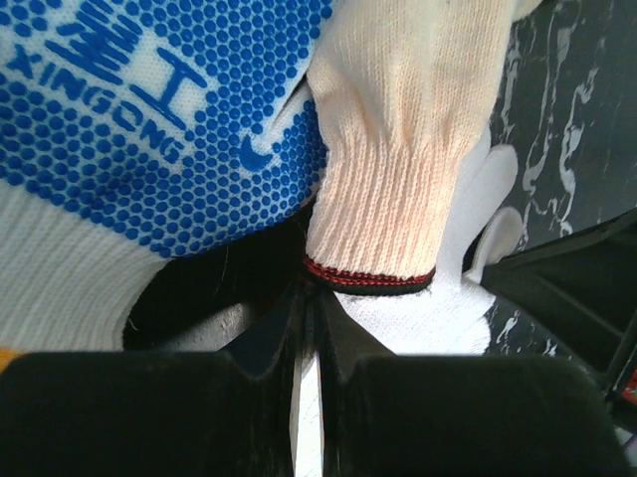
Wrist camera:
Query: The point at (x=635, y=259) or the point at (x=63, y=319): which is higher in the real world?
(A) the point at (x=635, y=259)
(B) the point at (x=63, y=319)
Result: A
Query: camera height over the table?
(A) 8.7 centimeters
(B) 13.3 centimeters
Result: B
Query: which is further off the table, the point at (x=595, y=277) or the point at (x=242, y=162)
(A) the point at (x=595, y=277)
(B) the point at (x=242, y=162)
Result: A
